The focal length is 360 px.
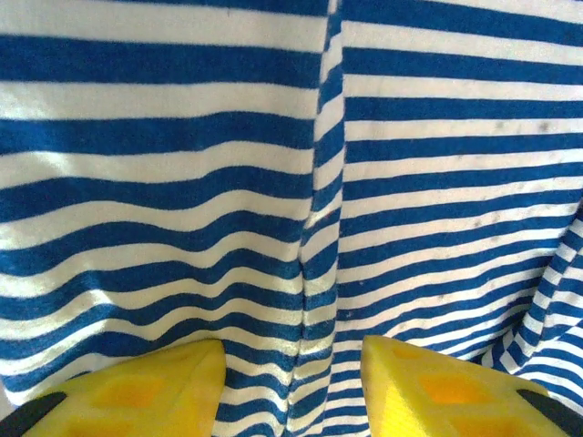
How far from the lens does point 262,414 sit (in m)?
0.093

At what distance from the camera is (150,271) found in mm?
66

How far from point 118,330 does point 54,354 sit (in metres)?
0.011

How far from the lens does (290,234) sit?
0.070 metres

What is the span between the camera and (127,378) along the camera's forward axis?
70 mm

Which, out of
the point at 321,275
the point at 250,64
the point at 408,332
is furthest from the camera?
the point at 408,332

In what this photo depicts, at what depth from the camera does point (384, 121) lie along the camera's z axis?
0.073 meters

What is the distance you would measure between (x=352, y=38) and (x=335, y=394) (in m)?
0.102

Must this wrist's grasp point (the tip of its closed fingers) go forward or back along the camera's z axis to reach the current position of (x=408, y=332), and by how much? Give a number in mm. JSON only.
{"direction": "forward", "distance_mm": 24}

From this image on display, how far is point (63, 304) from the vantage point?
62 mm

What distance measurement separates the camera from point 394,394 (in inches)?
2.63

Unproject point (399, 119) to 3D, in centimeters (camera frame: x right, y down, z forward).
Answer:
(2.4, -2.1, 7.4)

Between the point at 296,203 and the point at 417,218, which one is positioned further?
the point at 417,218

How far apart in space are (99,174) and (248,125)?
2.4 cm

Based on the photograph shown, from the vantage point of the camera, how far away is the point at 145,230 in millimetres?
62

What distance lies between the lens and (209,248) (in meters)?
0.068

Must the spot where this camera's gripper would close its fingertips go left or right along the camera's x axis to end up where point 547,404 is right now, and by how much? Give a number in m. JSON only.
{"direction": "right", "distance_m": 0.043}

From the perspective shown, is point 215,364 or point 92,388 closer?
point 92,388

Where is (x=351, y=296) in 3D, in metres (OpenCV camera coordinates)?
(0.017, 0.020, 0.096)

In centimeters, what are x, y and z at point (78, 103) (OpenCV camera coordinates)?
(-2.8, -1.6, 4.8)

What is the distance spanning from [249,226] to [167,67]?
32 millimetres

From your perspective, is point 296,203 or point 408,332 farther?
point 408,332

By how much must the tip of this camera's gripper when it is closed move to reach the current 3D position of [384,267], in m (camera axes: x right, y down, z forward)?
(0.026, -0.022, 0.003)

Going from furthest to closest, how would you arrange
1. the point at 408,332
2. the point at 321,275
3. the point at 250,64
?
the point at 408,332
the point at 321,275
the point at 250,64

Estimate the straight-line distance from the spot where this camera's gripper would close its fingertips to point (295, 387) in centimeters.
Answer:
0.8

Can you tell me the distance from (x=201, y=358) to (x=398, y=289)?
57 mm

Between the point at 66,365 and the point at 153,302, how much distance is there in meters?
0.019
